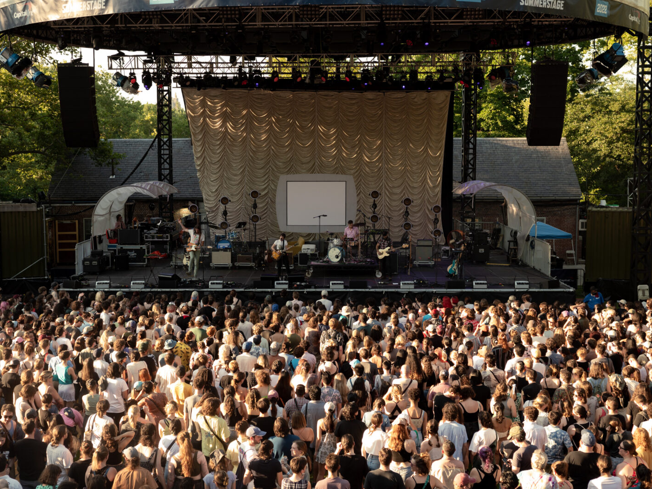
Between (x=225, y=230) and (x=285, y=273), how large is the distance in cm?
689

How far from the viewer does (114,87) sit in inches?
2250

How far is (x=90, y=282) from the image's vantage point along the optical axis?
64.2 ft

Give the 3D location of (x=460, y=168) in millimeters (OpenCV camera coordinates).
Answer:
(6105, -3452, 35335)

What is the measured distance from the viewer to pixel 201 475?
598cm

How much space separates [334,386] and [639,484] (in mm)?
3052

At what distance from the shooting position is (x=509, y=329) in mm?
10932

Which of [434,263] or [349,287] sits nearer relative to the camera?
[349,287]

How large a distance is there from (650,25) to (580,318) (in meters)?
10.8

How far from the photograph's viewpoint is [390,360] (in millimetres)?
8689

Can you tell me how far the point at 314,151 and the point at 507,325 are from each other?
16.8m

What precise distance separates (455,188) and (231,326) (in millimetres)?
17109

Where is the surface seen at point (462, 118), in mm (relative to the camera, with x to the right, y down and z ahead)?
(4998, -4613, 28524)

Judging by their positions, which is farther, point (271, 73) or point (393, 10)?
point (271, 73)

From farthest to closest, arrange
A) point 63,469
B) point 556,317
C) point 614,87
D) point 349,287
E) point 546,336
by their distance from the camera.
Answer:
point 614,87 → point 349,287 → point 556,317 → point 546,336 → point 63,469

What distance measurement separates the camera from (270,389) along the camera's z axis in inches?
307

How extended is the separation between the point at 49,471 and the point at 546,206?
30.4 m

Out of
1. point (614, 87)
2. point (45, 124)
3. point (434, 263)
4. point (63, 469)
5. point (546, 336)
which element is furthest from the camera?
point (614, 87)

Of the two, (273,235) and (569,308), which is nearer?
(569,308)

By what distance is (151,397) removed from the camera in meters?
7.46

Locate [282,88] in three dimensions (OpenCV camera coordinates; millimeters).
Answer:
(-1501, -5334, 26528)

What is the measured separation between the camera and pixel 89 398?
7633mm

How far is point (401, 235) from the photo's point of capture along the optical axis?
2744 centimetres
